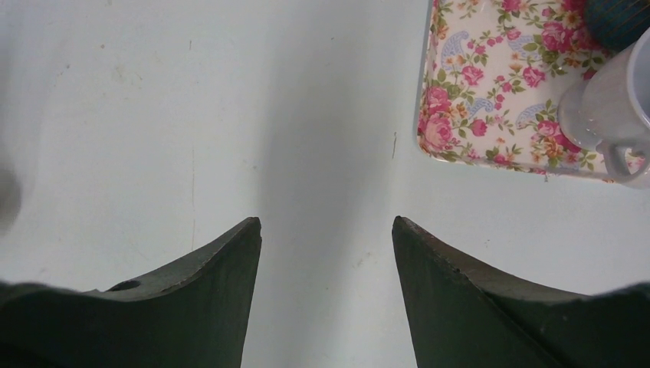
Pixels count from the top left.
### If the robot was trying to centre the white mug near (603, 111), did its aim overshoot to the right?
no

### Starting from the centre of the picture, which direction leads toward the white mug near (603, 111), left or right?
right

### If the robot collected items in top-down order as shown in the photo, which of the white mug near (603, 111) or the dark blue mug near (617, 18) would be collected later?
the white mug

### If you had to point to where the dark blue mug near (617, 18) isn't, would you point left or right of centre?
left

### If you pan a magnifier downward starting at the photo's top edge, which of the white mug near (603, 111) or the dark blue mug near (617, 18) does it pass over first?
the dark blue mug

